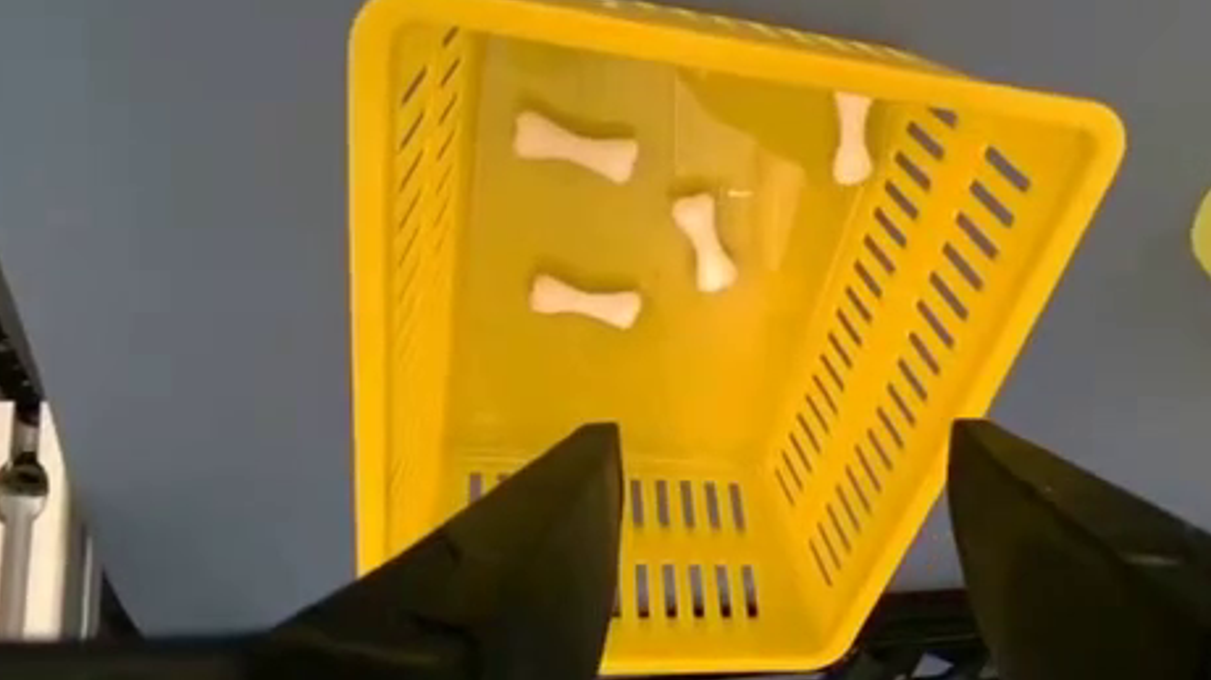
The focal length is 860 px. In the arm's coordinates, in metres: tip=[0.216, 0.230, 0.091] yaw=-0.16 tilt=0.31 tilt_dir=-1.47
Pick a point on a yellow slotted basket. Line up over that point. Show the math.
Yellow slotted basket: at (718, 297)
Where the gripper would land: (729, 141)
Offset right in the image ~ -0.002 m
Offset up in the image ~ -0.042 m
Image right, in the arm's axes = (cos(yaw), sin(yaw)) = (cos(-0.16), sin(-0.16)) = (0.987, -0.159)
Image up, in the arm's axes = (-sin(yaw), cos(yaw)) = (0.159, 0.987)
Move = offset right * image right + offset up * image up = -0.002 * (0.987, -0.159) + (-0.042) * (0.159, 0.987) = (-0.009, -0.041) m
New position = tip + move = (0.216, 0.230) + (-0.009, -0.041) = (0.207, 0.189) m
Length of the move = sqrt((-0.009)**2 + (-0.041)**2) = 0.042 m
Lined up before moving (within 0.02 m)? 0.042 >= 0.02, so no
